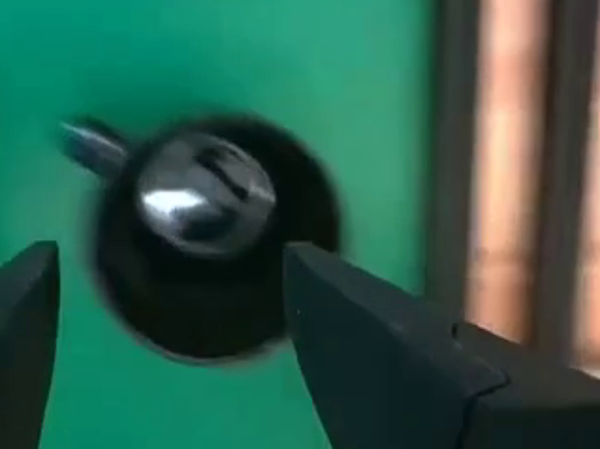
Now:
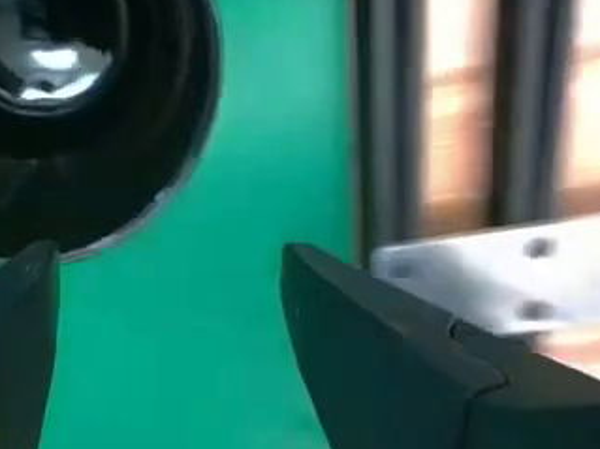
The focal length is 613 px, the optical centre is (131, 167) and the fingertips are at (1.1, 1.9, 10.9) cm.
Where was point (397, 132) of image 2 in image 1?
[459, 290]
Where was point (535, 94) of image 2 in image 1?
[562, 274]
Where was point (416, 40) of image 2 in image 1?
[474, 228]
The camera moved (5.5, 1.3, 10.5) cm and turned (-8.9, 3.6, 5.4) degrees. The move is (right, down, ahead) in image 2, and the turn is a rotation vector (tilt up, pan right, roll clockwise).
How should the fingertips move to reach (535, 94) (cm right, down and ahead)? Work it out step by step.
In image 1: (562, 274)
Lens distortion: small
Without the rotation = (562, 274) rotated by (8.9, -3.6, -5.4) degrees = (506, 138)
Parallax in y = 138 - 94 = 44 px
Pixels from centre = 138 - 167 = -29 px
Depth = (focal length · move down - pixels from centre · move ahead) / parallax = (613 · 1.3 - (-29) · 10.5) / 44 = (796.9 - (-304.5)) / 44 = 1101.4 / 44 = 25.0 cm
Right of the camera ≈ 16.7 cm
Down from the camera ≈ -3.0 cm
From the fingertips = (right, down, depth) - fingertips = (16.7, -3.0, 25.0) - (1.1, 1.9, 10.9) = (15.6, -4.9, 14.1) cm
Between the fingers? no
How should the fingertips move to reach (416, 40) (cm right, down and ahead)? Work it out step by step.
In image 1: (474, 228)
Lens distortion: small
Without the rotation = (474, 228) rotated by (8.9, -3.6, -5.4) degrees = (425, 102)
Parallax in y = 102 - 40 = 62 px
Pixels from centre = 102 - 167 = -65 px
Depth = (focal length · move down - pixels from centre · move ahead) / parallax = (613 · 1.3 - (-65) · 10.5) / 62 = (796.9 - (-682.5)) / 62 = 1479.4 / 62 = 23.9 cm
Right of the camera = (x - centre x) · depth / focal length = (416 - 131) · 23.9 / 613 = 11.1 cm
Down from the camera = (y - centre y) · depth / focal length = (40 - 167) · 23.9 / 613 = -5.0 cm
From the fingertips = (right, down, depth) - fingertips = (11.1, -5.0, 23.9) - (1.1, 1.9, 10.9) = (10.0, -6.9, 13.0) cm
Between the fingers? no
